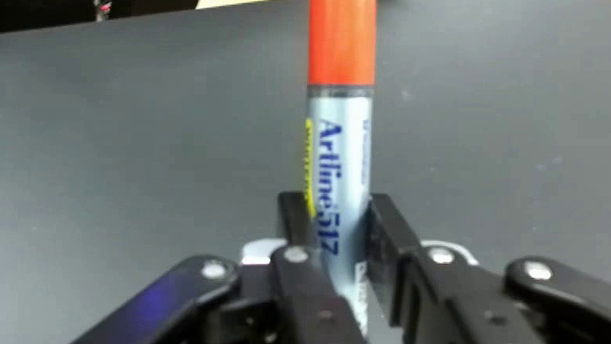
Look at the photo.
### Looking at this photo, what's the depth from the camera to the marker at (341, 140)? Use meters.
0.156 m

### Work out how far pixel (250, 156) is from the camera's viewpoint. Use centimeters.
38.0 cm

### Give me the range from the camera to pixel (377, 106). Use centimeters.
46.1 cm

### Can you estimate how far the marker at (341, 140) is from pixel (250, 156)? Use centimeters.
22.9 cm

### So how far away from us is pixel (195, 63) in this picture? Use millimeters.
405 mm

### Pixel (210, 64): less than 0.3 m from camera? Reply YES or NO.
NO

